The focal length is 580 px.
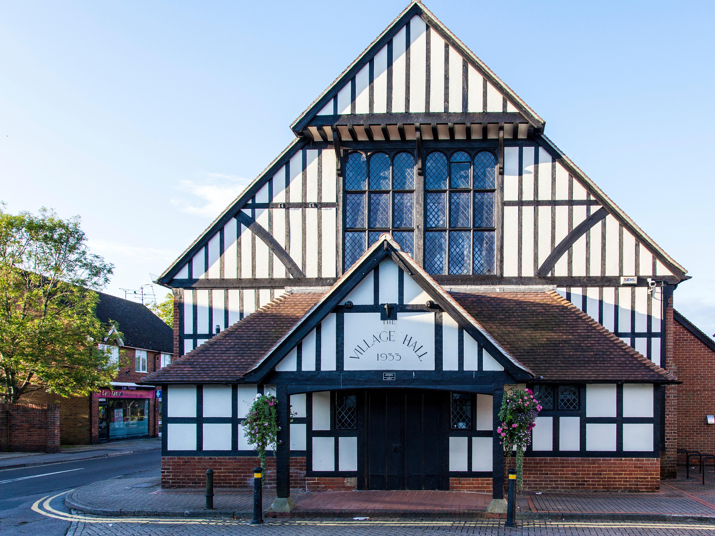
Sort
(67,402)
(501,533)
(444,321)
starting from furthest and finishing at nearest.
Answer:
1. (67,402)
2. (444,321)
3. (501,533)

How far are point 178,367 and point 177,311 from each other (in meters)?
2.39

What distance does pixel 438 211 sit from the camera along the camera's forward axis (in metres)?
15.9

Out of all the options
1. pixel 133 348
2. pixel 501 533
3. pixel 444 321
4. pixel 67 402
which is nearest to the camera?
pixel 501 533

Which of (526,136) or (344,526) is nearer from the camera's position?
(344,526)

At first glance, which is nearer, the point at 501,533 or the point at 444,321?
the point at 501,533

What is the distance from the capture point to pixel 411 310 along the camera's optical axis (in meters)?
11.7

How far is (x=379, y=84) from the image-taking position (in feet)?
51.4

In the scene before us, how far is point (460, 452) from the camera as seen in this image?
42.6ft

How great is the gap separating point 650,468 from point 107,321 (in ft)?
97.5

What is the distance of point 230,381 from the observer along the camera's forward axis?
522 inches

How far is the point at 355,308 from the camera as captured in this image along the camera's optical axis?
39.1 ft

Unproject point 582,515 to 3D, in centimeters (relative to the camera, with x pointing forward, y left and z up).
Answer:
(1079, -425, -466)

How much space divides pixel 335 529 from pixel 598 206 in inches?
415

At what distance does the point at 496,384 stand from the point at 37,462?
18.3 metres

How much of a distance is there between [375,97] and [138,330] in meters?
27.2

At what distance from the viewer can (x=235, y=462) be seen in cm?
1375

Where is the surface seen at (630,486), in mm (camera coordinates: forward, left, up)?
(12960, -6198, -4967)

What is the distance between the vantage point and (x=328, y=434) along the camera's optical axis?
13.3m

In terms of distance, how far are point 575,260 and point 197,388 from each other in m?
10.2

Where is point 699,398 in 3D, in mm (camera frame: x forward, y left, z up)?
(17036, -10266, -3920)

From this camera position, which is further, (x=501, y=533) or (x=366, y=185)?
(x=366, y=185)

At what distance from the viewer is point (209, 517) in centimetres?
1132
